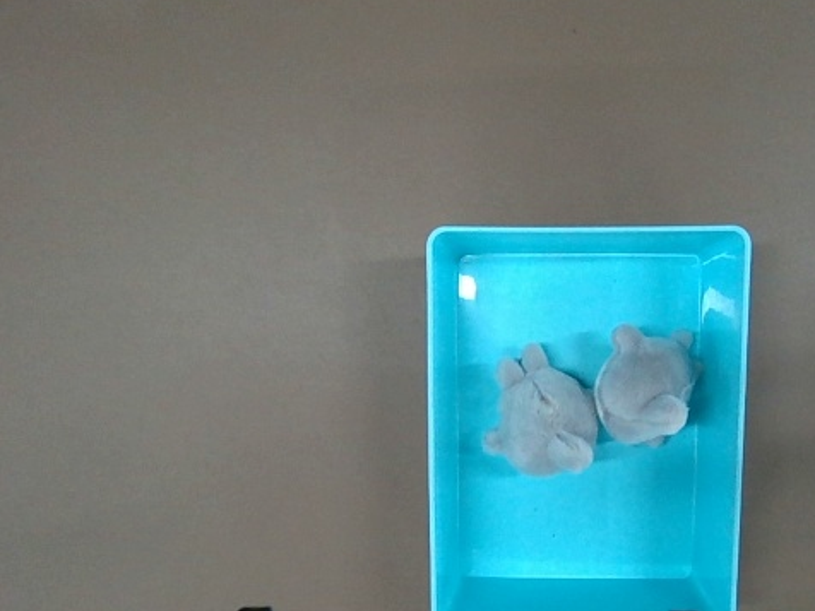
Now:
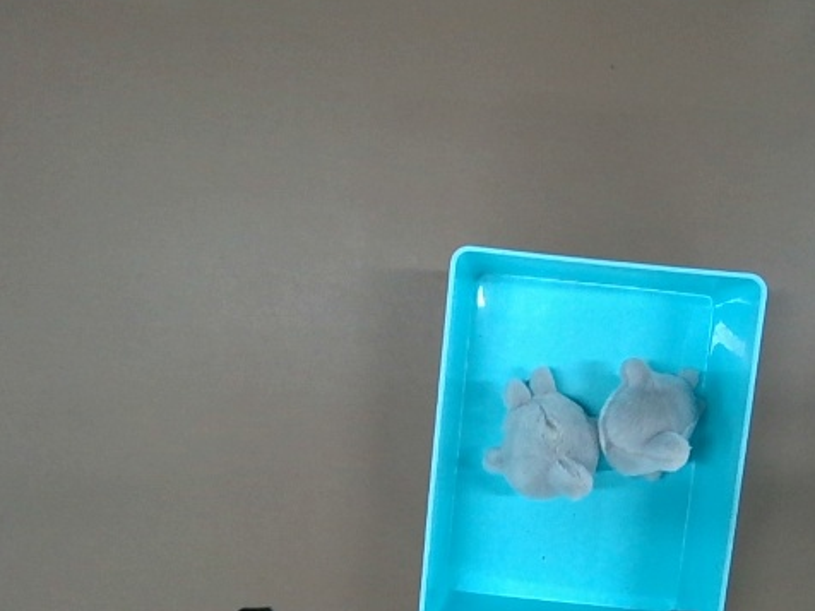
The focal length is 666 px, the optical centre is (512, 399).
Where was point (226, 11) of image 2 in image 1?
[179, 13]
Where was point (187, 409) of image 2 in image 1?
[182, 420]
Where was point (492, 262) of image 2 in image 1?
[471, 241]
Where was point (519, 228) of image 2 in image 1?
[496, 205]
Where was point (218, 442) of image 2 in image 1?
[216, 449]
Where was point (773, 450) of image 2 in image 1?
[774, 406]
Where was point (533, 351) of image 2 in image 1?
[522, 328]
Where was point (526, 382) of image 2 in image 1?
[518, 360]
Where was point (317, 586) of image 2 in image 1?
[329, 583]
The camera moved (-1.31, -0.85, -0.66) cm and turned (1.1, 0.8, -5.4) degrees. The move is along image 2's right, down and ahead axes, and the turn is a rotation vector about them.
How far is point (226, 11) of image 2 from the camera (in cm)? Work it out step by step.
Same point in image 1: (179, 13)
Lens distortion: small
Corrected for the turn = (179, 13) rotated by (-1.1, -0.8, 5.4) degrees = (208, -2)
Shift in x = 208 - 226 = -18 px
Pixels from centre = 208 - 512 = -304 px
Depth = (focal length · move right - pixels from centre · move ahead) / shift = (666 · (-1.31) - (-304) · (-0.66)) / (-18) = (-872.46 - 200.64) / (-18) = -1073.1 / (-18) = 59.6 cm
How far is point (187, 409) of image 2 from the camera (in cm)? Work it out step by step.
Same point in image 1: (182, 420)
Lens distortion: small
Corrected for the turn = (182, 420) rotated by (-1.1, -0.8, 5.4) degrees = (169, 401)
Shift in x = 169 - 187 = -18 px
Pixels from centre = 169 - 512 = -343 px
Depth = (focal length · move right - pixels from centre · move ahead) / shift = (666 · (-1.31) - (-343) · (-0.66)) / (-18) = (-872.46 - 226.38) / (-18) = -1098.84 / (-18) = 61.0 cm
